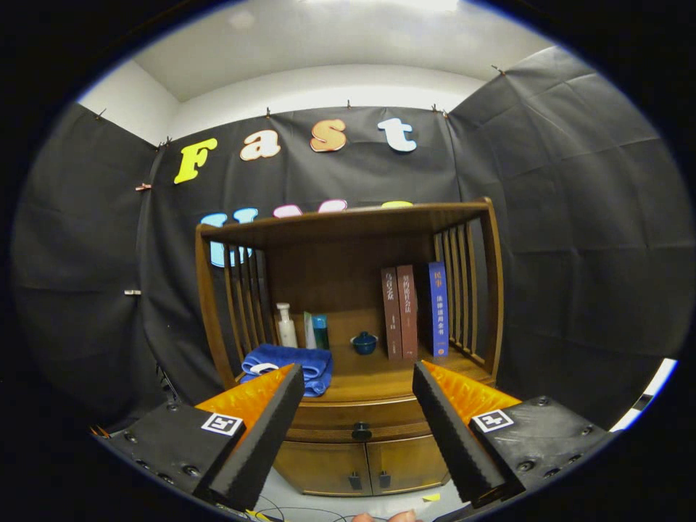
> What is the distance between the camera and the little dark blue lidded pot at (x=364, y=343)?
About 60.1 cm.
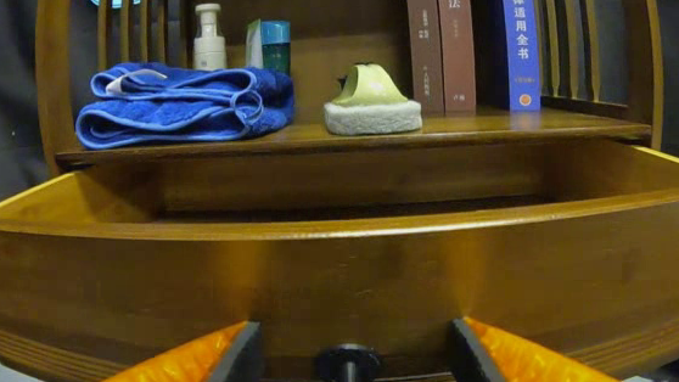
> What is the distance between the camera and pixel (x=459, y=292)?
About 14.0 cm.
